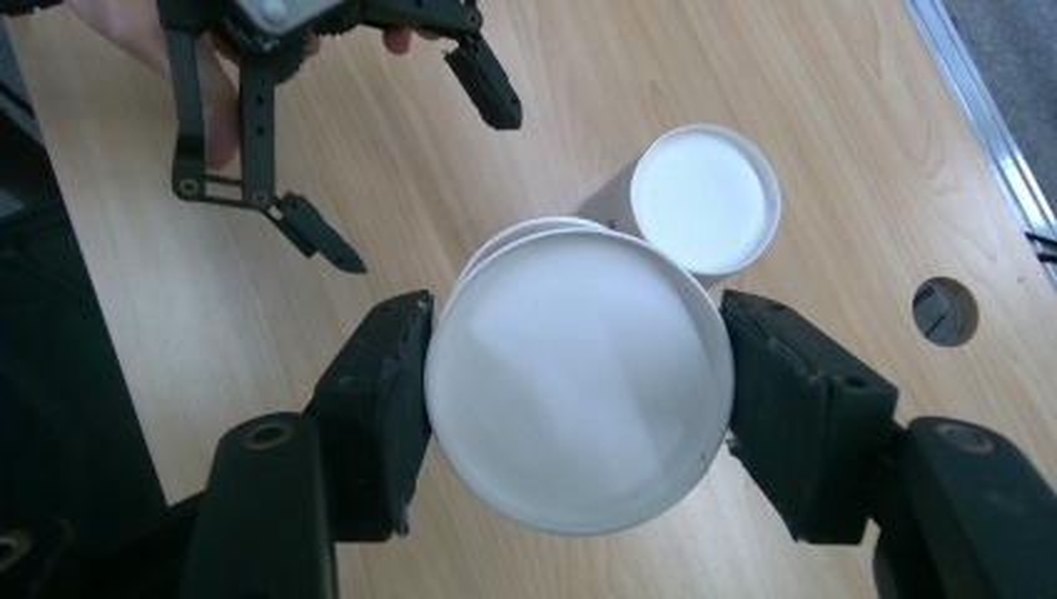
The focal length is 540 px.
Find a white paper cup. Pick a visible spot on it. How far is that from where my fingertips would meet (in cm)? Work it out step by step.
Where the fingertips would meet: pixel (570, 330), depth ≈ 11.2 cm
White paper cup: pixel (691, 198), depth ≈ 18.8 cm
Forward = object depth - fingertip depth = 18.8 - 11.2 = 7.6 cm
Right of the fingertips ≈ 4.8 cm
Down from the fingertips ≈ -4.1 cm
Straight-line distance = sqrt(forward^2 + right^2 + down^2) = sqrt(7.6^2 + 4.8^2 + (-4.1)^2) = 9.9 cm
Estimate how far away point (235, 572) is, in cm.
4.7
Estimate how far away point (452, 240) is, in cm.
35.3
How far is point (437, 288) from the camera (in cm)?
34.9
